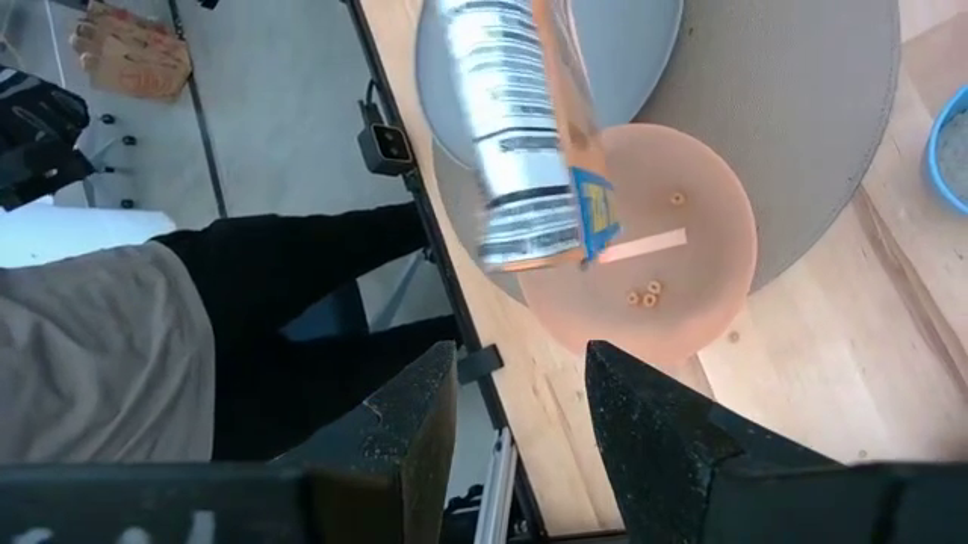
Tell me the along-axis distance from the gripper's tips to the bowl at (x=667, y=257). In centimeters, please. Round it.
25 cm
How far must I translate sideways so my jaws align with the bowl at (x=667, y=257), in centimeters? Round it.
13 cm to the right
